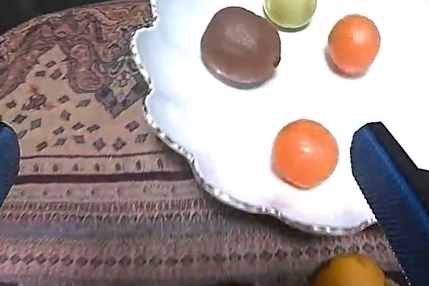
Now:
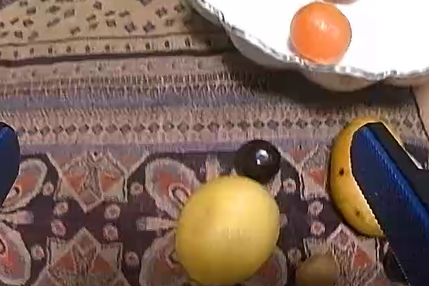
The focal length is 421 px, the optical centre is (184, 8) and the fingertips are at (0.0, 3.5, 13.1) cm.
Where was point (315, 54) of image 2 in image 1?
[299, 180]
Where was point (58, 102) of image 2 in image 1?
[26, 230]
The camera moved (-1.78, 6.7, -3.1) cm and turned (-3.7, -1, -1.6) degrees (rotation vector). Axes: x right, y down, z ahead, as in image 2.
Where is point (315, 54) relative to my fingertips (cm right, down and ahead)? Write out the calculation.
In image 1: (299, 180)
Lens distortion: too large to triangulate
Depth by eye ≈ 28.1 cm
Right of the camera ≈ 9.1 cm
Down from the camera ≈ 3.2 cm
From the fingertips = (right, down, depth) − fingertips = (9.1, 3.2, 28.1) − (0.0, 3.5, 13.1) = (9.1, -0.3, 15.0) cm
Would the fingertips close on that exact spot? no
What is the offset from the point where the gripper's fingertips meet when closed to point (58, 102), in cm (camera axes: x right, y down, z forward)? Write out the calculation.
In image 1: (26, 230)
Lens distortion: too large to triangulate
Depth by eye ≈ 29.4 cm
Right of the camera ≈ -9.2 cm
Down from the camera ≈ 6.9 cm
From the fingertips = (right, down, depth) − fingertips = (-9.2, 6.9, 29.4) − (0.0, 3.5, 13.1) = (-9.2, 3.4, 16.3) cm
Would the fingertips close on that exact spot? no
